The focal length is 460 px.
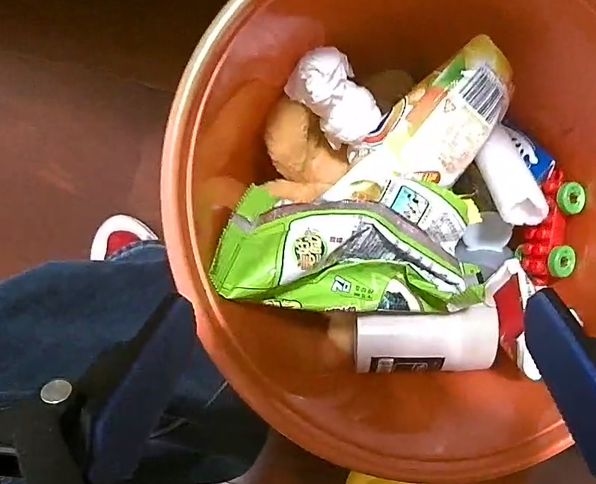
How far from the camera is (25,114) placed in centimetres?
43.2

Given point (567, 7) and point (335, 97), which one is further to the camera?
point (335, 97)

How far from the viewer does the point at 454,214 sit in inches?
8.53

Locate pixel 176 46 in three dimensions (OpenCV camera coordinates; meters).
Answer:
(-0.127, -0.191, 0.423)

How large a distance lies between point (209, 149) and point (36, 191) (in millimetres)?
353

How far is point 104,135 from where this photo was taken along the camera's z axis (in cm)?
43.0

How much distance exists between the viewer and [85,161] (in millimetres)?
431

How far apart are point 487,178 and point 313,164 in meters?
0.103

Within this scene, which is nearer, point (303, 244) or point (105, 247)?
point (303, 244)

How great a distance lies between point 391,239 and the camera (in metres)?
0.187

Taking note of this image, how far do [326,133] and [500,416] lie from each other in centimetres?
18.3

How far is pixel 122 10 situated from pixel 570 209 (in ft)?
1.509

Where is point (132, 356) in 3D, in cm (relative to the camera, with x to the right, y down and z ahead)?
(-3.5, 2.5, 9.1)

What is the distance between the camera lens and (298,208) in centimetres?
19.6

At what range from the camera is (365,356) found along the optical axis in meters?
0.231

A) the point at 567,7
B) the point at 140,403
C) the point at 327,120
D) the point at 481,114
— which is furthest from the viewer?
the point at 327,120

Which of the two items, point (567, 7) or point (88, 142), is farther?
point (88, 142)

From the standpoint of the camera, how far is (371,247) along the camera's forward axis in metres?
0.187

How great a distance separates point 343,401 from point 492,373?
101mm

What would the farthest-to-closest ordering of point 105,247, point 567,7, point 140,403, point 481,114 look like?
point 105,247, point 481,114, point 567,7, point 140,403

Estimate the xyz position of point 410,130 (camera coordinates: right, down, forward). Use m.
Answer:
(0.056, -0.055, 0.220)

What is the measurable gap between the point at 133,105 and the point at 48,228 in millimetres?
158

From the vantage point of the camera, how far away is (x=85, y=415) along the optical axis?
0.244ft
